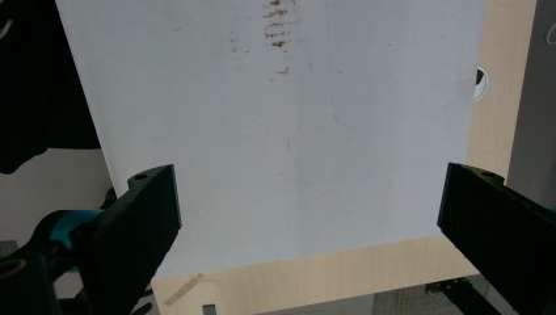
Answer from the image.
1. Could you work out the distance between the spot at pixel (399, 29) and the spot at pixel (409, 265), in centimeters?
39.2 cm
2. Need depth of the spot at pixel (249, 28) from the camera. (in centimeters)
33.4 cm
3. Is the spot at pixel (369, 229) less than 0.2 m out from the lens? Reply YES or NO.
NO
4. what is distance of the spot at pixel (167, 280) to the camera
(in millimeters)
453 mm
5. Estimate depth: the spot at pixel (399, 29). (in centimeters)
35.5 cm
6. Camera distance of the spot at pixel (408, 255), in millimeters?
496 mm
